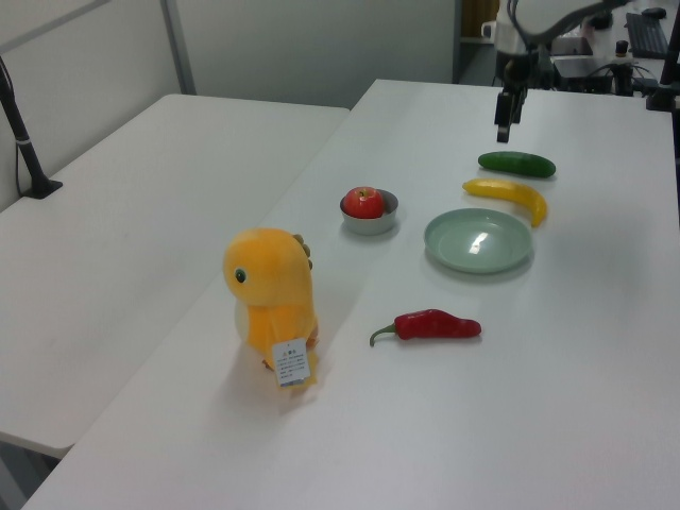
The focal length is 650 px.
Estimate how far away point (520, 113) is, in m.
1.302
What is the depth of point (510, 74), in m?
1.184
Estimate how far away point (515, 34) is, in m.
1.133
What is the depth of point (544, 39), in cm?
102.4
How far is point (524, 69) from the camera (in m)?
1.174
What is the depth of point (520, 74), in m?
1.180
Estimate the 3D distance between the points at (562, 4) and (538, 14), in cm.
3.8
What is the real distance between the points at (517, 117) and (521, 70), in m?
0.148
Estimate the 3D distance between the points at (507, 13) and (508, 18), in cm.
0.9
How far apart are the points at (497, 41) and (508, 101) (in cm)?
10.7
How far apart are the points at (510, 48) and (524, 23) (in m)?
0.135
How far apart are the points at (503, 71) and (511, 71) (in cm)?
1.7
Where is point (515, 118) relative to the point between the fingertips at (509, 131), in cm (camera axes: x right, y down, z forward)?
2.0, -3.1, 2.5
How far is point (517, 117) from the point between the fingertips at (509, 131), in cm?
4.5
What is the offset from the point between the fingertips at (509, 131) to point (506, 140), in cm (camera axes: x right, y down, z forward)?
-1.6, 2.6, -3.9
